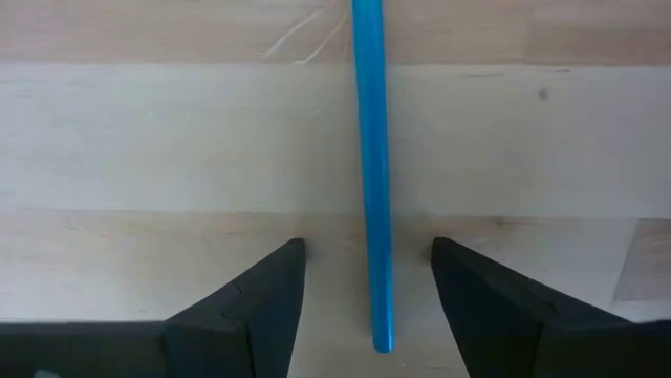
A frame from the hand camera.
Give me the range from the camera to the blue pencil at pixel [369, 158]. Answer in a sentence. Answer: The distance between the lens and the blue pencil at pixel [369, 158] is 91 mm.
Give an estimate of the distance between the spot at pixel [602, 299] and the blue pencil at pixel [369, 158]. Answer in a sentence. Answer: Measured point to point, the spot at pixel [602, 299] and the blue pencil at pixel [369, 158] are 90 mm apart.
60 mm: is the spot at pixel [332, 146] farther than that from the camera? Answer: yes
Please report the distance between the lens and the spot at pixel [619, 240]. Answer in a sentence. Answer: The spot at pixel [619, 240] lies at roughly 101 mm from the camera.
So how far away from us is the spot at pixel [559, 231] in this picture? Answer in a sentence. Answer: The z-distance from the camera to the spot at pixel [559, 231] is 100 mm.
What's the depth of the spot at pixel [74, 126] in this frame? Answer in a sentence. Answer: From the viewpoint of this photo, the spot at pixel [74, 126] is 93 mm away.
